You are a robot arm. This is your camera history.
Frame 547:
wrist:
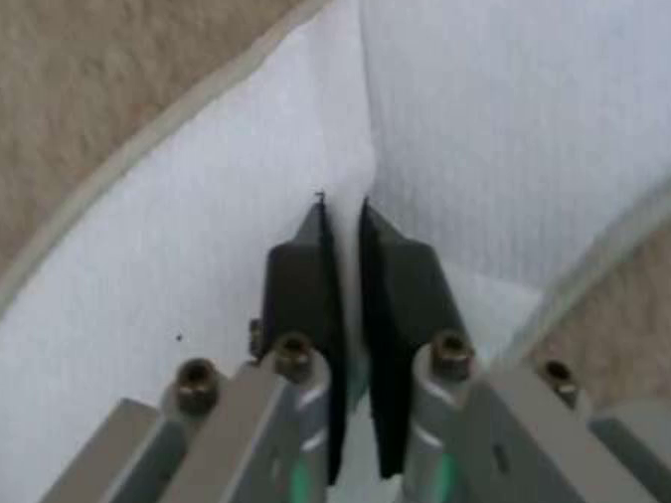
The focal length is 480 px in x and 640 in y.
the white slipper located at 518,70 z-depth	13.2 cm.
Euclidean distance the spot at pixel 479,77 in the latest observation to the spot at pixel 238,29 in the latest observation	6.8 cm.
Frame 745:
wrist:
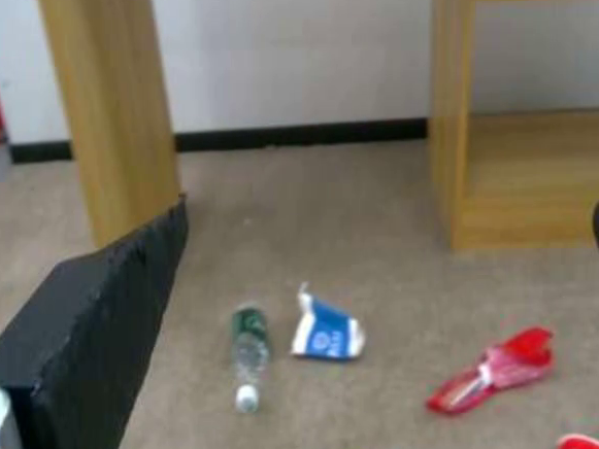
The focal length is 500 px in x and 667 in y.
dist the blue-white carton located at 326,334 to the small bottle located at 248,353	13.0 cm.
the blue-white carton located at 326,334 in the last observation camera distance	83.6 cm.
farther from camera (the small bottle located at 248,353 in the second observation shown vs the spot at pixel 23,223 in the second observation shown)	The spot at pixel 23,223 in the second observation shown.
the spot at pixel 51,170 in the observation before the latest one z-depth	13.3 cm.
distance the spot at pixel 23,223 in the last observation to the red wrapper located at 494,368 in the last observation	114.7 cm.
